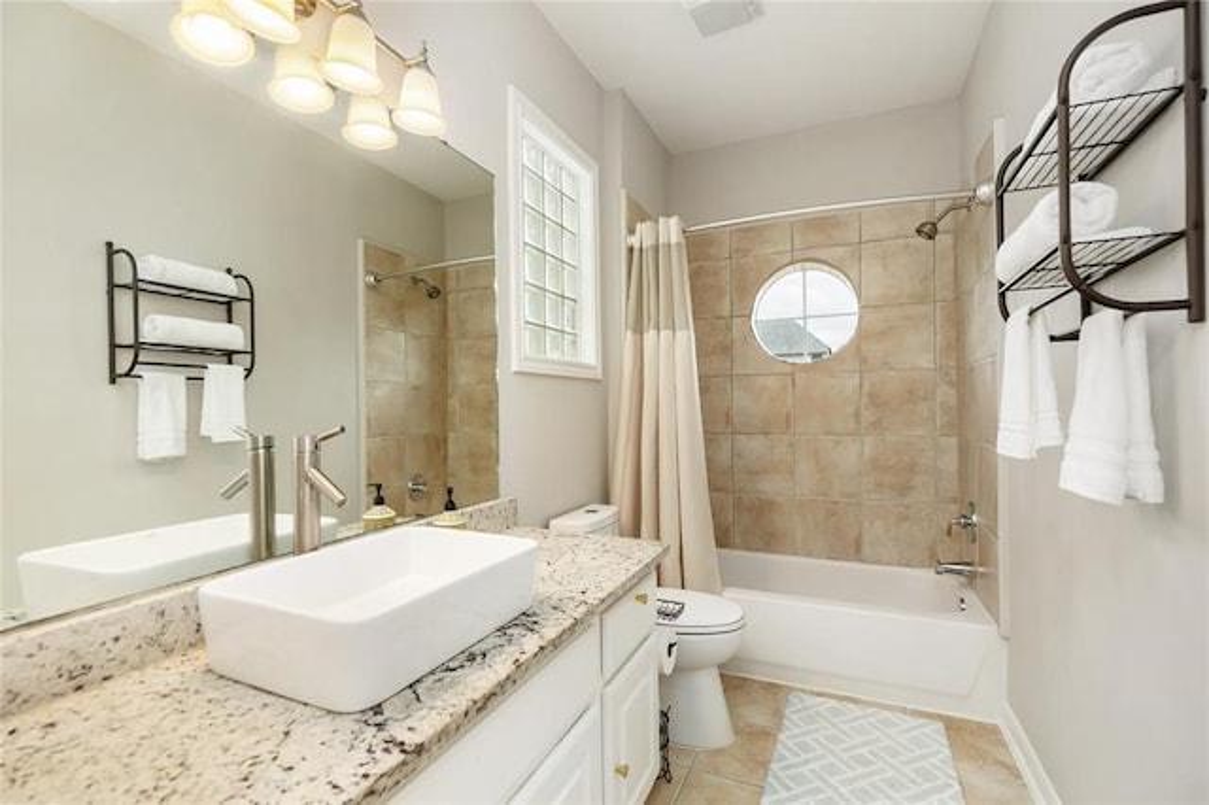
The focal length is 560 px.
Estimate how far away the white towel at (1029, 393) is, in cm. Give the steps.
Endpoints: (1028, 307), (1028, 459)
Real size ≈ 32.8 cm
Size in the image = 459 - 307 = 152 px
Distance = focal length × real size / size in the image = 560 × 32.8 / 152 = 120.8 cm
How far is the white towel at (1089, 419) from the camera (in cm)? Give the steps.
Endpoints: (1103, 310), (1092, 500)
Real size ≈ 33.2 cm
Size in the image = √((1103 - 1092)² + (500 - 310)²) = 190 px
Distance = focal length × real size / size in the image = 560 × 33.2 / 190 = 97.9 cm
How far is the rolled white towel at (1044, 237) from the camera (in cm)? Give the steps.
Endpoints: (994, 258), (1117, 191)
Real size ≈ 25.4 cm
Size in the image = √((1117 - 994)² + (258 - 191)²) = 140 px
Distance = focal length × real size / size in the image = 560 × 25.4 / 140 = 101.6 cm
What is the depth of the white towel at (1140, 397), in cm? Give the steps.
Endpoints: (1142, 315), (1144, 503)
Real size ≈ 32.2 cm
Size in the image = √((1144 - 1142)² + (503 - 315)²) = 188 px
Distance = focal length × real size / size in the image = 560 × 32.2 / 188 = 95.9 cm
